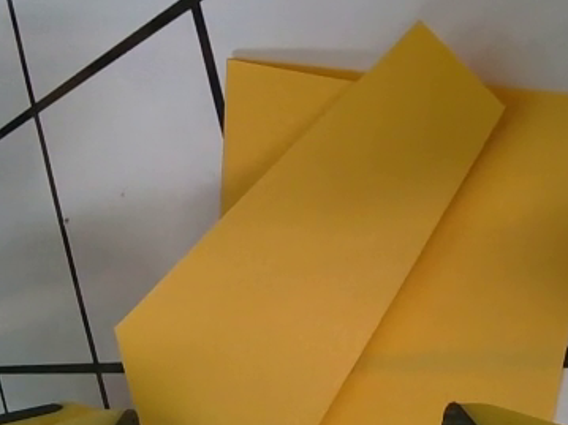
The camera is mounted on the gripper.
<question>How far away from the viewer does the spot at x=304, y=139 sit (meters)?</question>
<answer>0.134 m</answer>
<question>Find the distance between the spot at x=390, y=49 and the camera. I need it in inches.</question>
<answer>5.0 in</answer>
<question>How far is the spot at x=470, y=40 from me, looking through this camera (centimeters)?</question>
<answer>11.7 cm</answer>
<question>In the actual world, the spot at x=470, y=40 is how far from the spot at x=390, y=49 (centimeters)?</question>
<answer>1.7 cm</answer>
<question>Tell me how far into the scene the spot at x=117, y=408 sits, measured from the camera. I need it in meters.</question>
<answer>0.227 m</answer>
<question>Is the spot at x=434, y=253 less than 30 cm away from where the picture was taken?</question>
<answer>yes</answer>
